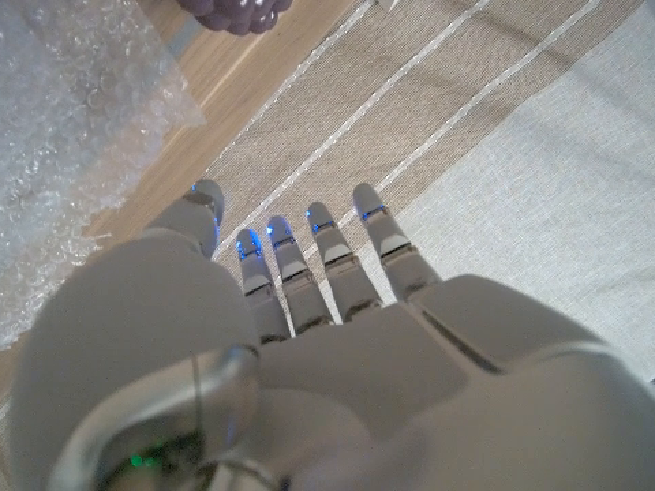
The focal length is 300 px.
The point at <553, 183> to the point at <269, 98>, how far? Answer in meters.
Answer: 0.489 m or so.
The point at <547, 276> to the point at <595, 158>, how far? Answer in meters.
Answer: 0.192 m or so.
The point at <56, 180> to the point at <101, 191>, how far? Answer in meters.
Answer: 0.058 m or so.
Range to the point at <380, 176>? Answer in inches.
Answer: I'd estimate 20.7 in.
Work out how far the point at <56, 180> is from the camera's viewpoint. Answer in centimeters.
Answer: The depth is 19.6 cm.
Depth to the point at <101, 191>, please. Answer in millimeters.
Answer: I'd estimate 254 mm.
